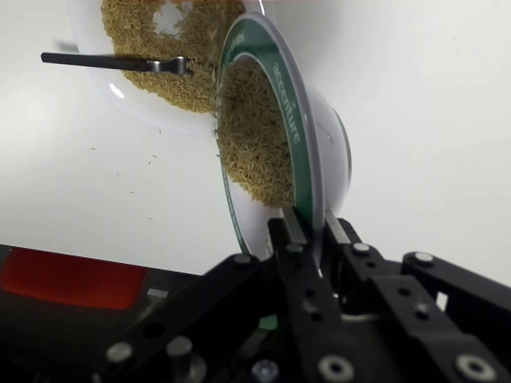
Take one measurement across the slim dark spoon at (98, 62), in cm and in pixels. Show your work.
Actual span ≈ 15.8 cm
Opposite edges: (42, 61), (187, 66)
Span in the image = √((187 - 42)² + (66 - 61)²) = 145 px
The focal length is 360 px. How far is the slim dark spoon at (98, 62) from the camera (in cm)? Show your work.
Distance from the camera = focal length · actual span / span in the image = 360 · 15.8 / 145 = 39.2 cm
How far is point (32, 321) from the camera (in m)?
4.15
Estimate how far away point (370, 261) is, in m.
0.12
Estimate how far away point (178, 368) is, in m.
0.08
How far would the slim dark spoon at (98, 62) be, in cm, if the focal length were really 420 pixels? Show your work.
Distance from the camera = focal length · actual span / span in the image = 420 · 15.8 / 145 = 45.8 cm
